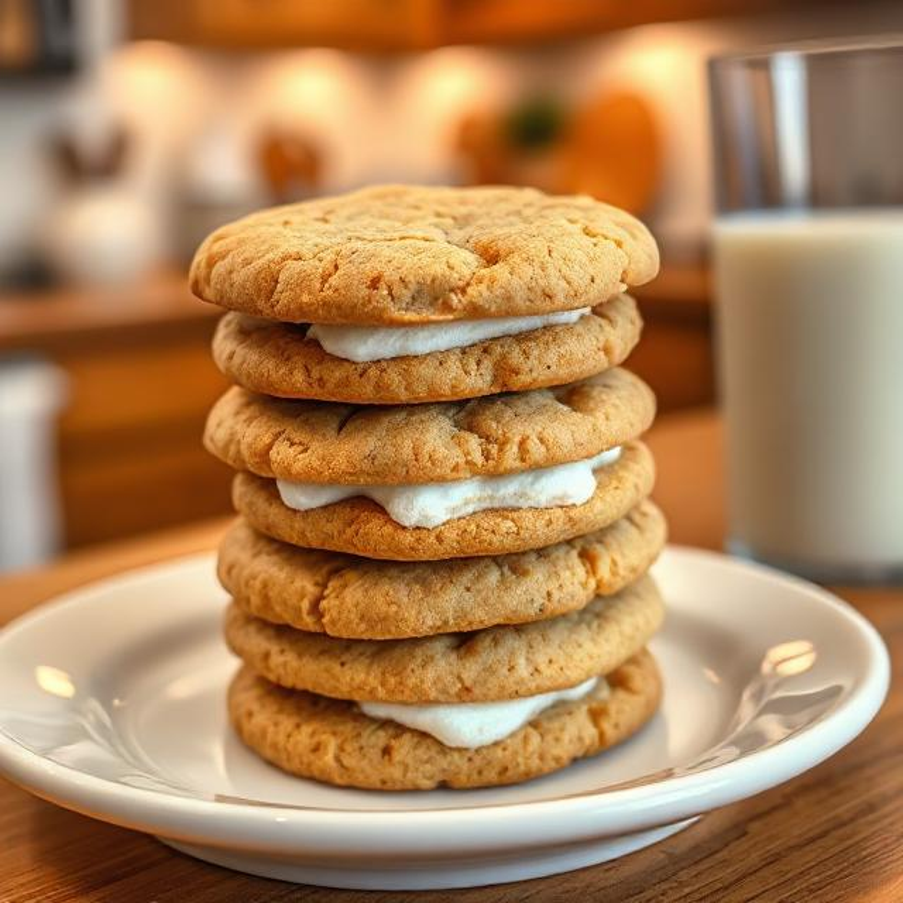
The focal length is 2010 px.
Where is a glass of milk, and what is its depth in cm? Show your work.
Pixel: (811, 306)
Edges: (807, 48), (820, 577)
Apparent size = √((820 − 807)² + (577 − 48)²) = 529 px
True size ≈ 12.6 cm
Distance from the camera = focal length × true size / apparent size = 2010 × 12.6 / 529 = 47.9 cm
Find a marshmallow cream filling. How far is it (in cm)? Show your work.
Pixel: (460, 491)
Edges: (285, 502), (618, 457)
Apparent size = √((618 − 285)² + (502 − 457)²) = 336 px
True size ≈ 5.8 cm
Distance from the camera = focal length × true size / apparent size = 2010 × 5.8 / 336 = 34.7 cm
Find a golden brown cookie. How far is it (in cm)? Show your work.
Pixel: (423, 257)
Edges: (191, 270), (656, 249)
Apparent size = √((656 − 191)² + (270 − 249)²) = 465 px
True size ≈ 8.0 cm
Distance from the camera = focal length × true size / apparent size = 2010 × 8.0 / 465 = 34.6 cm
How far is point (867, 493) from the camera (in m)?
0.476
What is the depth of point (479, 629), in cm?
35.7
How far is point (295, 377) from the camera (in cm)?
34.7
